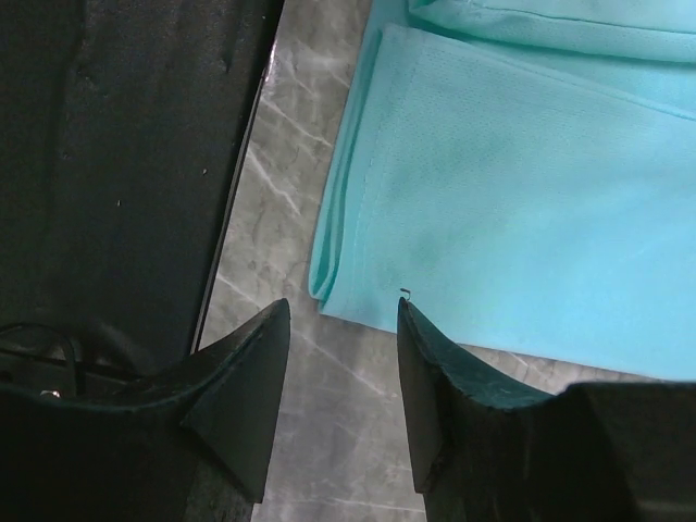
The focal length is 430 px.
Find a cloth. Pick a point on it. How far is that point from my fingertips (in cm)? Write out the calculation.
Where the fingertips would meet: pixel (341, 311), depth: about 14.9 cm
Cloth: pixel (511, 184), depth: about 18.4 cm
Forward = object depth - fingertip depth = 18.4 - 14.9 = 3.5 cm
Right of the fingertips: about 7.2 cm
Down from the fingertips: about -5.0 cm
Total distance = sqrt(forward^2 + right^2 + down^2) = sqrt(3.5^2 + 7.2^2 + (-5.0)^2) = 9.4 cm
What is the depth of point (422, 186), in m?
0.181
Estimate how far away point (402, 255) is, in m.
0.185
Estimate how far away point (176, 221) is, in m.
0.174
